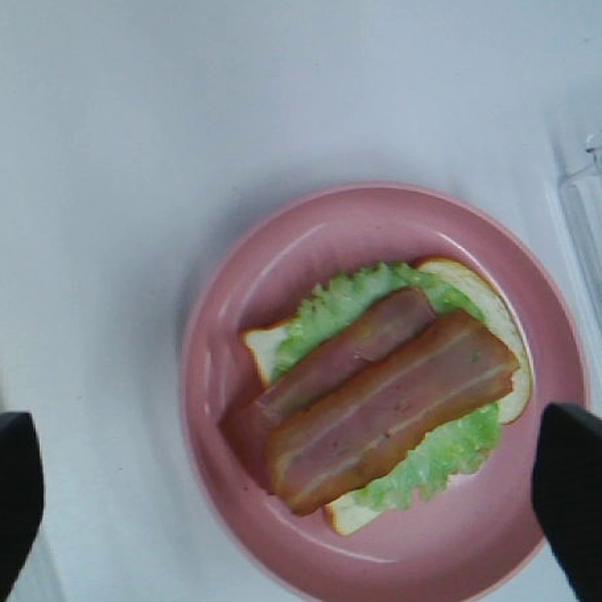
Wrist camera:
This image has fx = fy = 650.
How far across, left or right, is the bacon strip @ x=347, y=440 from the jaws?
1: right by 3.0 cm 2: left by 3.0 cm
1
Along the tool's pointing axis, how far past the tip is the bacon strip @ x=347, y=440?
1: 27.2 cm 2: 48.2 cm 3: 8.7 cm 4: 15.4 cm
4
